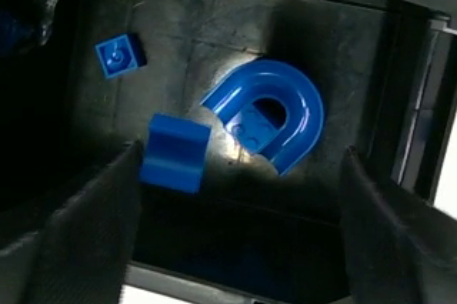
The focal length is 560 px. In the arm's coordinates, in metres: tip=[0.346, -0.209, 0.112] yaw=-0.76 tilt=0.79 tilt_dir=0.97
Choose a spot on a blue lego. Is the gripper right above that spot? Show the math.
Blue lego: at (283, 133)
Where the gripper would land: (282, 108)
Gap right in the picture ≈ 0.000 m
Gap up in the picture ≈ -0.011 m
Picture right, in the arm's axes = (cos(yaw), sin(yaw)) = (cos(-0.76), sin(-0.76)) = (0.725, -0.689)
Picture up, in the arm's axes = (-sin(yaw), cos(yaw)) = (0.689, 0.725)
Move = gap right * picture right + gap up * picture up = 0.000 * (0.725, -0.689) + (-0.011) * (0.689, 0.725) = (-0.008, -0.008) m
New position = tip + move = (0.346, -0.209) + (-0.008, -0.008) = (0.338, -0.217) m
Length of the move = sqrt((-0.008)^2 + (-0.008)^2) = 0.011 m
Lined up (within 0.02 m)? 0.011 < 0.02, so yes
